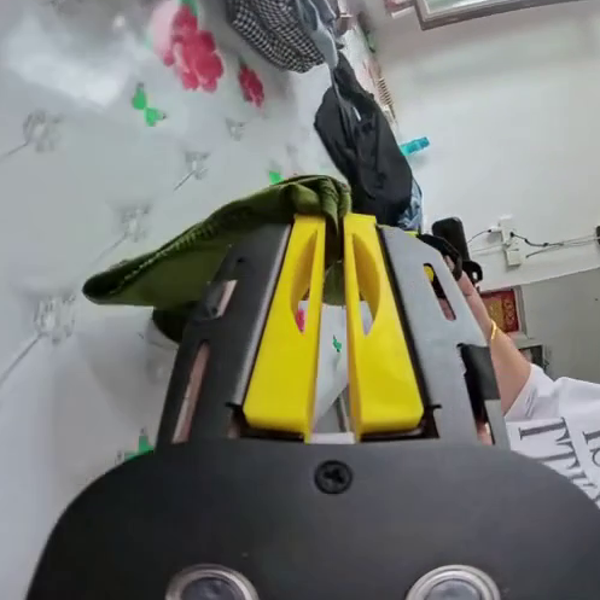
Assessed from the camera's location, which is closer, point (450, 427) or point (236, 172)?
point (450, 427)

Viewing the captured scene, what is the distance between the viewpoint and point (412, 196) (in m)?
1.182

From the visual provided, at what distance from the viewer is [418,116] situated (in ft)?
6.859

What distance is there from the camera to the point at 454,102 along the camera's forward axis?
1.944m

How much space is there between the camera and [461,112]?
6.386ft

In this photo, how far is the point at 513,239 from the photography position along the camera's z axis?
2026 mm

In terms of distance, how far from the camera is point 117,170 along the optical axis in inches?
11.69

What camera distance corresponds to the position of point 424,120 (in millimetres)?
2081

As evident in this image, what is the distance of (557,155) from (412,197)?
154.0cm

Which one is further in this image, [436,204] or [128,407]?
[436,204]

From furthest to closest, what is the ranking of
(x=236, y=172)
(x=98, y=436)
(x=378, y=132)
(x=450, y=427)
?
(x=378, y=132)
(x=236, y=172)
(x=98, y=436)
(x=450, y=427)

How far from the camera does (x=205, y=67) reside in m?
0.417

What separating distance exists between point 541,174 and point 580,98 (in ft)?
2.156

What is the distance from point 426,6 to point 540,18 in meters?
0.945

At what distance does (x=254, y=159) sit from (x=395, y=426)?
1.757 ft

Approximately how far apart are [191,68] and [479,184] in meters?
2.215

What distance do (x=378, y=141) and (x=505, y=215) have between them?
1.454 meters

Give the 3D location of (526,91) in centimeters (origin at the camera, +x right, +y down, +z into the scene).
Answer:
(158.1, -137.4, 169.3)

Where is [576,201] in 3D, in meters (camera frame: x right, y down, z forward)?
(1.891, -0.573, 1.762)

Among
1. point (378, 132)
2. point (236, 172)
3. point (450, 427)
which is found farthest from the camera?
point (378, 132)

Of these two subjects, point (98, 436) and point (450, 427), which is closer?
point (450, 427)

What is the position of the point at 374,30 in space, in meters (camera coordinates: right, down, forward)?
(0.539, -2.013, 1.976)

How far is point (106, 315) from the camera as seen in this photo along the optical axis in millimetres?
285
